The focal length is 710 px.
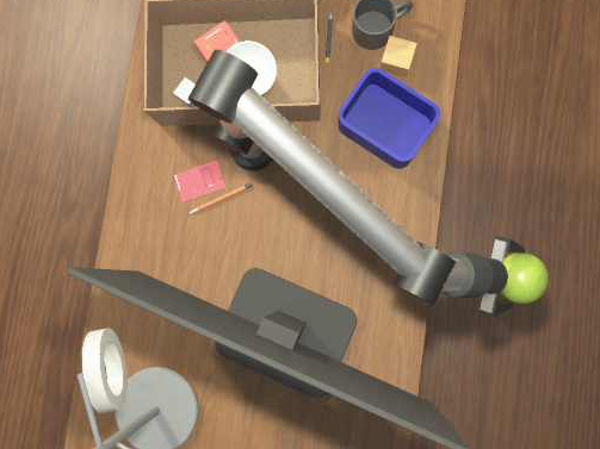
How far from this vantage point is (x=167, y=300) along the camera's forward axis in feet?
3.102

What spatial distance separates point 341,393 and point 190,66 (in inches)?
29.40

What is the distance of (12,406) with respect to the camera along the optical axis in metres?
1.909

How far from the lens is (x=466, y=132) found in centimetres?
191.3

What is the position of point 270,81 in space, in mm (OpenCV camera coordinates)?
(-52, -250, 1226)

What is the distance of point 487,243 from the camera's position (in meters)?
1.887

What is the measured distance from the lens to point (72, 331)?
191.8 centimetres

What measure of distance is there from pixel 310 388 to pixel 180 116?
533 mm

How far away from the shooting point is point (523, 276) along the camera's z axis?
1140 mm

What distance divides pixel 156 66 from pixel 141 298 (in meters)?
0.571

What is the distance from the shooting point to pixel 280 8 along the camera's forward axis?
4.157 ft

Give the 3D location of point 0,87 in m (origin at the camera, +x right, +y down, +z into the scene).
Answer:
(-0.861, -0.394, 1.985)

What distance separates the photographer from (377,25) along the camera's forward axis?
51.60 inches

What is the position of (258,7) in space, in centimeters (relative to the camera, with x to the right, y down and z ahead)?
(-7.5, -39.0, 125.8)

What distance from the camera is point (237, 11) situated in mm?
1272

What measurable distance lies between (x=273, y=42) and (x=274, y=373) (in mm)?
608
